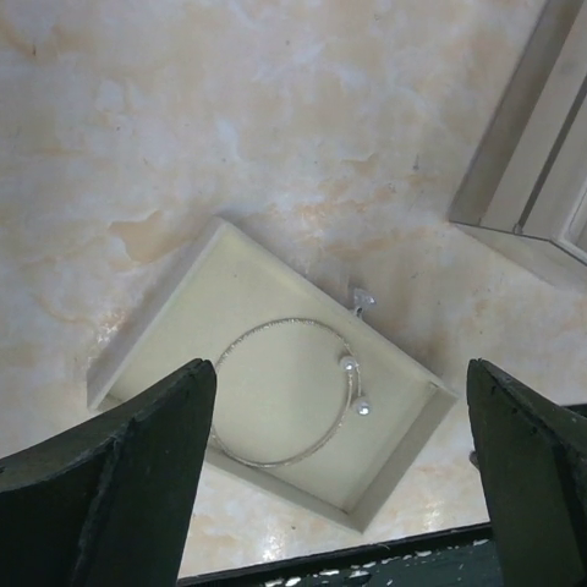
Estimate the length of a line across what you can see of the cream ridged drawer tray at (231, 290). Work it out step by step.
Physical span ≈ 13.9 cm
Opposite edges: (215, 466), (334, 301)
Apparent span = √((334 - 215)² + (466 - 301)²) = 203 px
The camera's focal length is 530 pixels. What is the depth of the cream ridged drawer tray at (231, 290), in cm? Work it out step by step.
Depth = focal length × physical span / apparent span = 530 × 13.9 / 203 = 36.3 cm
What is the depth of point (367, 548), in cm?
44.4
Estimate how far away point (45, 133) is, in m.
0.278
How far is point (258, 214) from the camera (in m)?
0.336
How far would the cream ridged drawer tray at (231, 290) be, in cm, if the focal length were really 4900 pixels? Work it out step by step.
Depth = focal length × physical span / apparent span = 4900 × 13.9 / 203 = 335.5 cm
